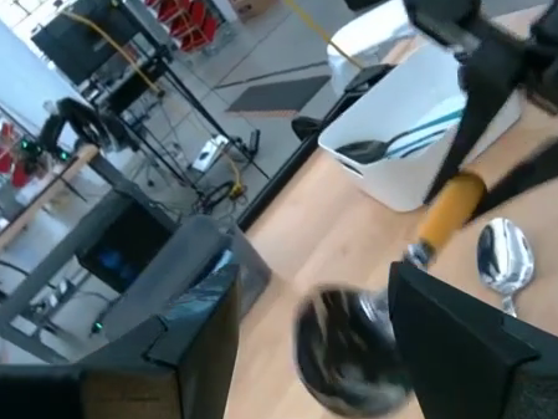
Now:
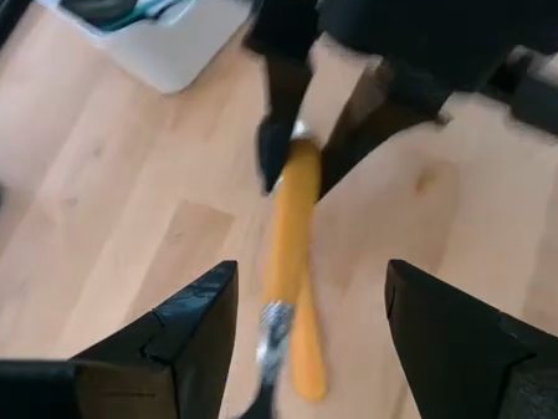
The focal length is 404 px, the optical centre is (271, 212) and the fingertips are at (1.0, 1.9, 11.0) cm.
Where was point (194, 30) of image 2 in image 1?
[428, 165]
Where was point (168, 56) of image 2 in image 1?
[405, 182]
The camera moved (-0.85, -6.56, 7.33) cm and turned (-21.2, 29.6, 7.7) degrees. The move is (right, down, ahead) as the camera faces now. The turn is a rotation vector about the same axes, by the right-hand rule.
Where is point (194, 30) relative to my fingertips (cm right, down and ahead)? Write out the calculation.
Same point in image 1: (428, 165)
Lens distortion: small
With the camera's turn undone = (428, 165) rotated by (21.2, -29.6, -7.7) degrees = (196, -5)
Parallax in y = -5 - 30 = -35 px
Pixels from centre = -5 - 212 = -217 px
Depth = (focal length * move down - pixels from centre * move ahead) / parallax = (404 * (-6.56) - (-217) * 7.33) / (-35) = (-2650.24 - (-1590.61)) / (-35) = -1059.63 / (-35) = 30.3 cm
Right of the camera = (x - centre x) * depth / focal length = (194 - 271) * 30.3 / 404 = -5.8 cm
Down from the camera = (y - centre y) * depth / focal length = (30 - 212) * 30.3 / 404 = -13.7 cm
From the fingertips = (right, down, depth) - fingertips = (-5.8, -13.7, 30.3) - (1.0, 1.9, 11.0) = (-6.8, -15.6, 19.3) cm
Would closing now pinch that exact spot? no
